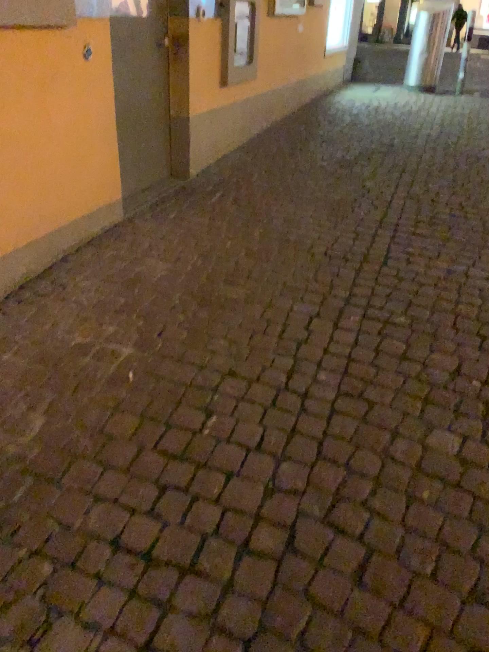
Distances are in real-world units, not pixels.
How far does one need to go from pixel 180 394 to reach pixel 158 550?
24.8 inches

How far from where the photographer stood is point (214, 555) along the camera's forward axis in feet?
4.61

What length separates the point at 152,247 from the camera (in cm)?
301

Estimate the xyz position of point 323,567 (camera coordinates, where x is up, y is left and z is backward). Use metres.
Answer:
(-0.63, -0.20, -1.38)

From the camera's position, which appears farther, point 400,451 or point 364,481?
point 400,451

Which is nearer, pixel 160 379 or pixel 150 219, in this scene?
pixel 160 379

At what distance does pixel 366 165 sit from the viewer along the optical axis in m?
4.76

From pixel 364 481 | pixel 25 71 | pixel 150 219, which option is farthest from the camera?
pixel 150 219

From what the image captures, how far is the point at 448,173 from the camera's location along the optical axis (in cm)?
464

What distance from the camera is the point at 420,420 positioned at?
1858mm

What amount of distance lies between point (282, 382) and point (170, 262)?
111 cm

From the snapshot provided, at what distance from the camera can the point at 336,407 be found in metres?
1.93

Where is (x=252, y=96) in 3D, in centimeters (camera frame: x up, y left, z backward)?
(199, -8, -485)

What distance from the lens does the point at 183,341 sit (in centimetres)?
223

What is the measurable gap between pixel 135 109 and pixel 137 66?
250mm

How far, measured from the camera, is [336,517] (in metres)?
1.52

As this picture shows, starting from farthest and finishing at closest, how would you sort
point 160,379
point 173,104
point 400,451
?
point 173,104, point 160,379, point 400,451

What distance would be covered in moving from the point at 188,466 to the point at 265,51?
4190 mm

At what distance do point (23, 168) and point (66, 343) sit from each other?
33.0 inches

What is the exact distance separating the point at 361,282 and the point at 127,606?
6.34ft

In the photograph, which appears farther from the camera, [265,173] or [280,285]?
[265,173]

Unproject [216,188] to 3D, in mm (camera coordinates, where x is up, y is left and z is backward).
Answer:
(956, 198, -3963)

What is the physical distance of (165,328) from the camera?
2299 millimetres
